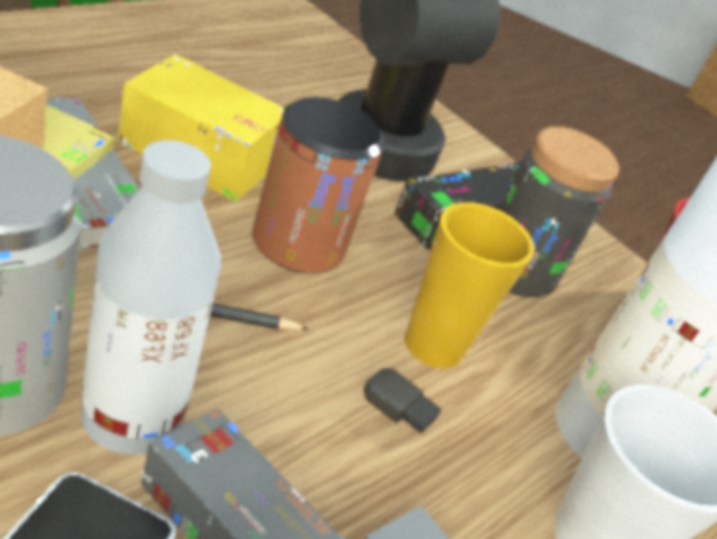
Question: Estimate the distance from the camera to the point at column 677, row 456. In mm, please.
Answer: 530 millimeters

Question: Estimate the distance from the camera to the point at column 335, row 185. In mm, please.
Answer: 610 millimeters

Question: Estimate the distance from the camera to the cup at column 465, row 281. In mm, please.
Answer: 566 millimeters

Question: Estimate the distance from the camera to the point at column 144, row 446. In mm, please.
Answer: 493 millimeters

Question: Estimate the distance from the camera to the plug at column 401, row 399. In mm, please.
Answer: 566 millimeters

Question: Estimate the distance from the camera to the point at column 70, row 477. In mm, please.
Answer: 464 millimeters

Question: Estimate the camera's range to the point at column 290, row 144. In mm, please.
Answer: 603 millimeters

Question: Which sits closer to the camera, the point at column 317, row 24 or the point at column 234, row 479, in this frame?
Answer: the point at column 234, row 479

